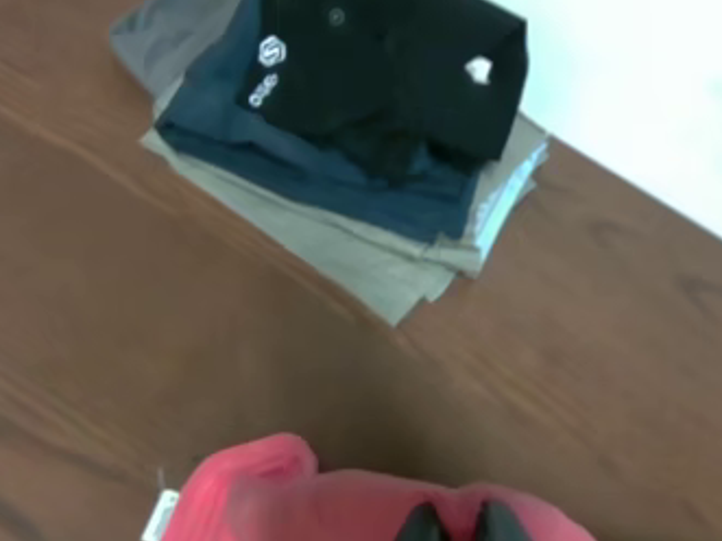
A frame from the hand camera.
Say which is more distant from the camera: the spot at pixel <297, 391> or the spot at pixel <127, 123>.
That's the spot at pixel <127, 123>.

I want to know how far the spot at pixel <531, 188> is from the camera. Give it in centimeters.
It's about 70.4 cm away.

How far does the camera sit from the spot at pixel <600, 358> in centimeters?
Looks like 60.1 cm.

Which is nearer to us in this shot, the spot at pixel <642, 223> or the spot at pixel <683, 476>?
The spot at pixel <683, 476> is in front.

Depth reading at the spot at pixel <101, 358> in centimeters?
Somewhere near 49.2 cm.

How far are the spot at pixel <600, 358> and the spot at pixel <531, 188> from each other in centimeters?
~19.5 cm

